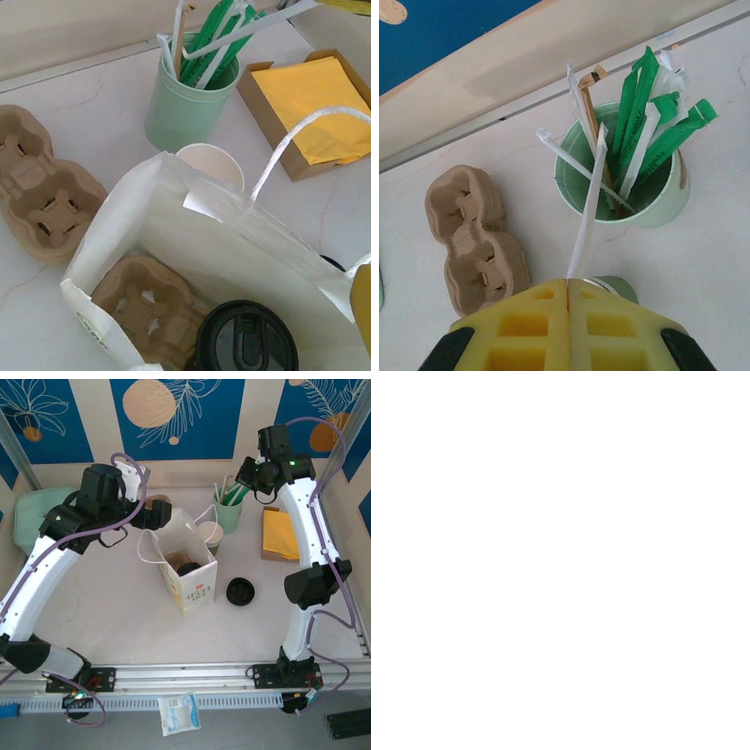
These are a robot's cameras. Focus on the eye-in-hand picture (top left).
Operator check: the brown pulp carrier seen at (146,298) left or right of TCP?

left

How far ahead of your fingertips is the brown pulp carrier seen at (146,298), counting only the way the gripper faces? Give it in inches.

9.9 in

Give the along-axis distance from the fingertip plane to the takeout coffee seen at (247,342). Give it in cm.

13.6 cm

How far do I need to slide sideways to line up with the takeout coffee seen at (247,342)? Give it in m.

0.068 m to the right

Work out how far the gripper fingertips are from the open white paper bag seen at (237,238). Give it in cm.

20.7 cm

